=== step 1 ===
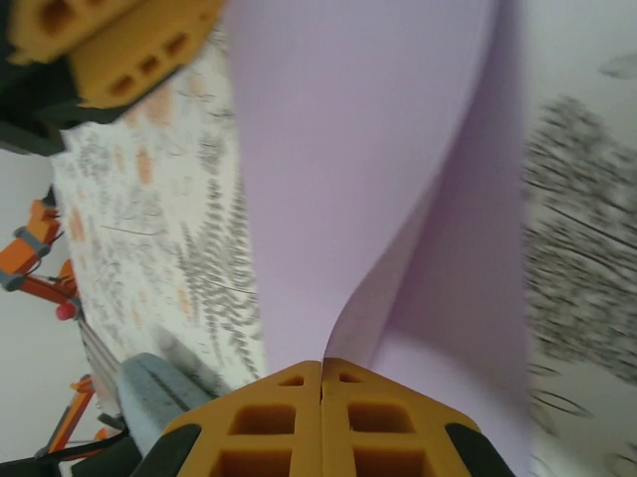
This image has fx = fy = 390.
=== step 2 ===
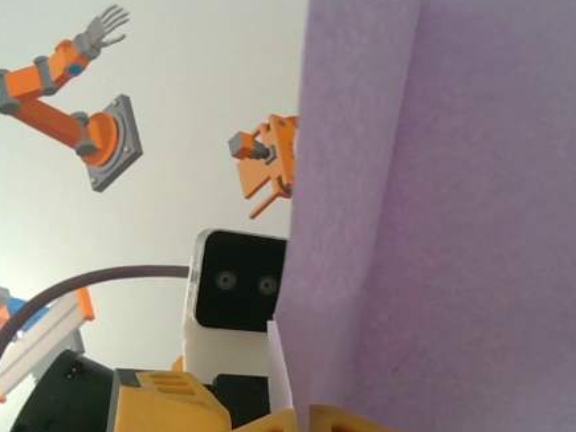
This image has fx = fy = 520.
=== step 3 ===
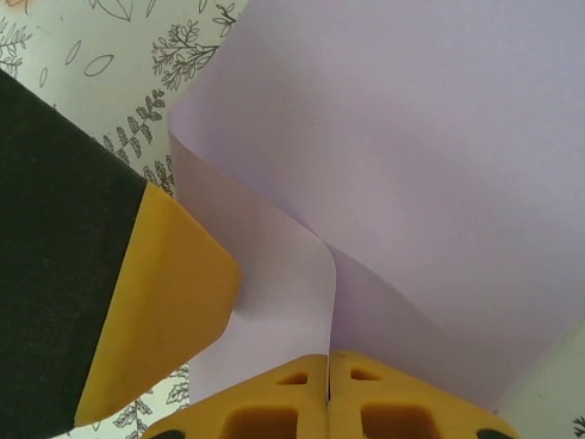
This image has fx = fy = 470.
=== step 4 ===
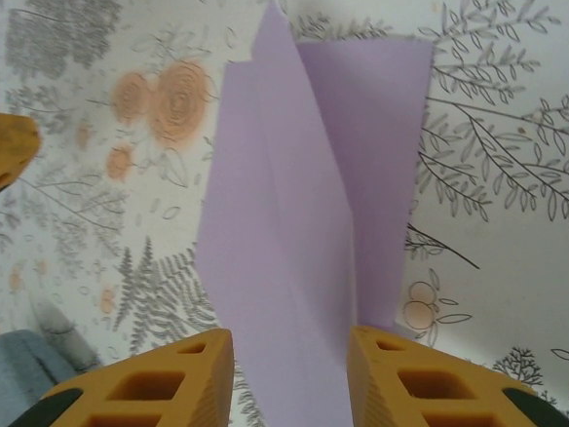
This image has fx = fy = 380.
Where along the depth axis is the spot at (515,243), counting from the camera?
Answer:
4.6 inches
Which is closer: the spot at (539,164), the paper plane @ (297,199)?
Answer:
The spot at (539,164)
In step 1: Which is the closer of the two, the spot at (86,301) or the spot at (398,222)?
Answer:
The spot at (398,222)
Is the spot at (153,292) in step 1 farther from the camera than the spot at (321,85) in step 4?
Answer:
Yes
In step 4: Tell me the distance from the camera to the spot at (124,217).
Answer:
8.7 inches
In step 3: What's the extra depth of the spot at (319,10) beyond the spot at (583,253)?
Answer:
1.1 inches
